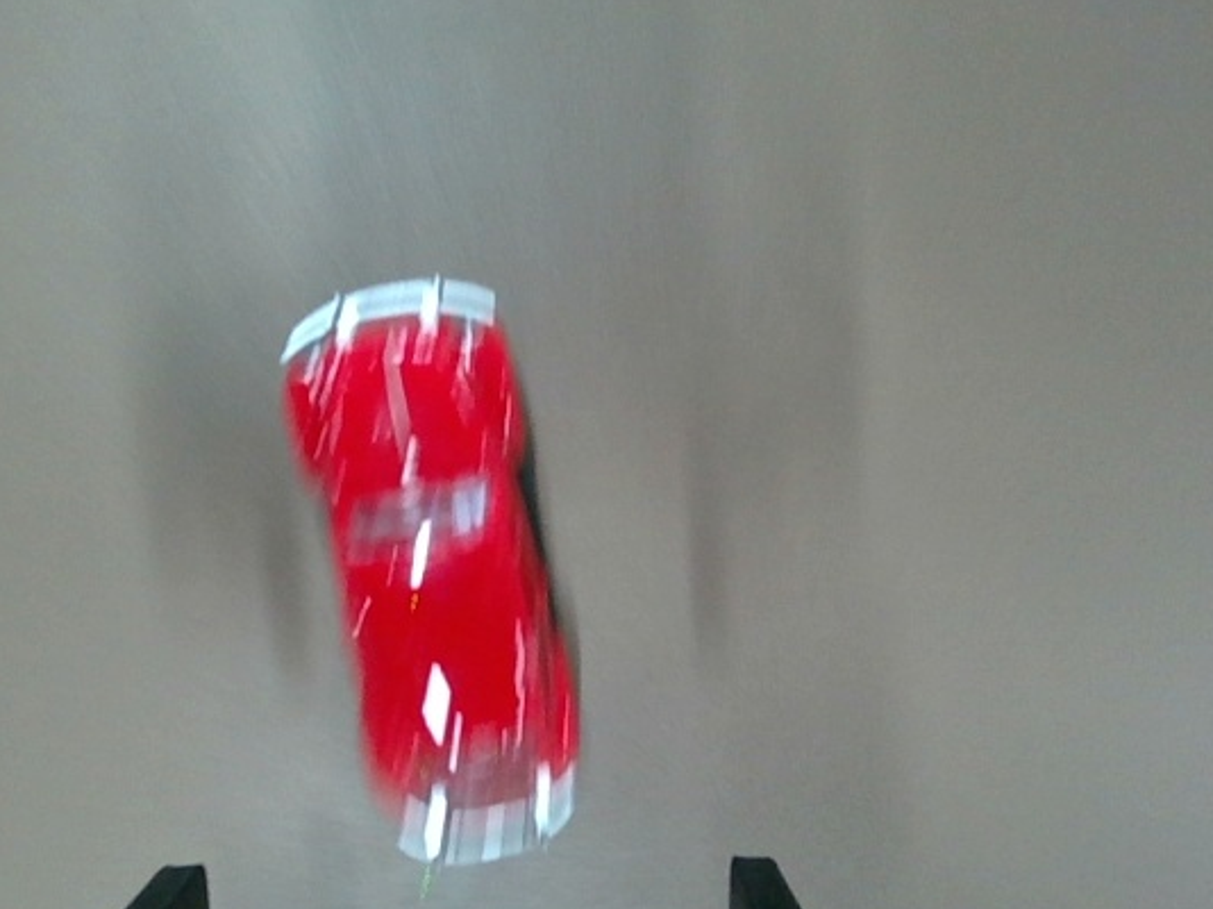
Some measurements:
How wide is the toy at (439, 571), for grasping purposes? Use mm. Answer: 47 mm
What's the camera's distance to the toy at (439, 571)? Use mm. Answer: 173 mm
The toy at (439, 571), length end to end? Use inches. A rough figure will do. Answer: 5 in
